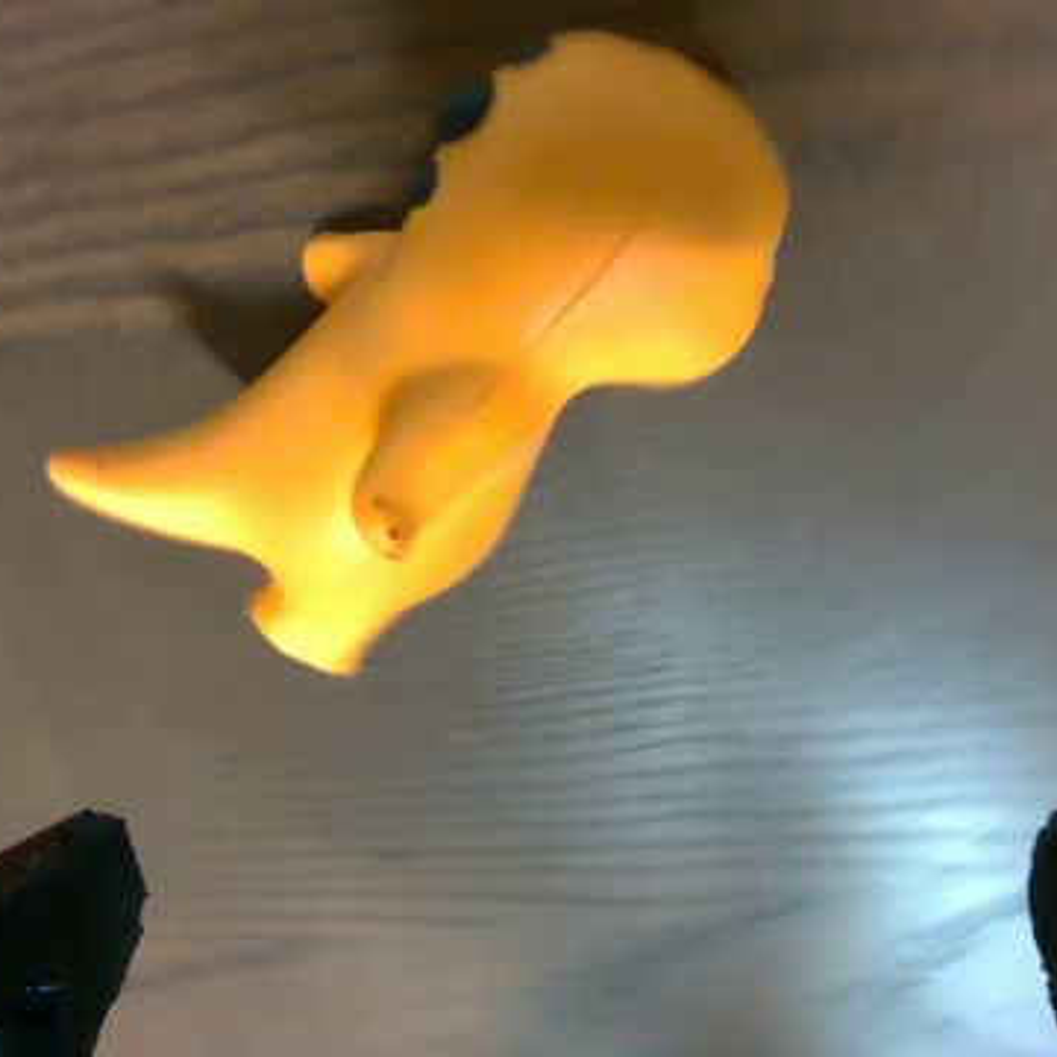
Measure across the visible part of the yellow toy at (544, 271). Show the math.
Actual size ≈ 12.8 cm
Endpoints: (232, 550), (738, 99)
Size in the image = √((738 − 232)² + (550 − 99)²) = 678 px
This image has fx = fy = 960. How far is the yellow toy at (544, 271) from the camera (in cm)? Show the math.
Depth = focal length × actual size ÷ size in the image = 960 × 12.8 ÷ 678 = 18.1 cm
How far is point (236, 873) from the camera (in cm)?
27.8
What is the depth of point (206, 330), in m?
0.24
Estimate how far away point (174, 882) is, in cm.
28.2
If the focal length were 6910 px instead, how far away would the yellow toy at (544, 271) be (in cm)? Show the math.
Depth = focal length × actual size ÷ size in the image = 6910 × 12.8 ÷ 678 = 130.5 cm
